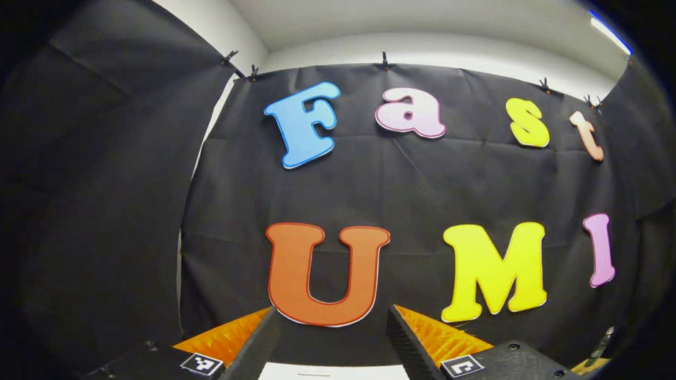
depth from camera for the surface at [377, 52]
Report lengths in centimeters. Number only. 106.8
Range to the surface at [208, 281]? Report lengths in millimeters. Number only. 495
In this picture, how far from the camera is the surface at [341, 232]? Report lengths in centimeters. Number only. 54.3
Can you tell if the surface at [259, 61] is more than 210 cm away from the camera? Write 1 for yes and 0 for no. 0
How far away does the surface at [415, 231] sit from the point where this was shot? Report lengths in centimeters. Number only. 52.6
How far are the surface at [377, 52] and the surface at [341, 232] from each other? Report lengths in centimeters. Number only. 113.1
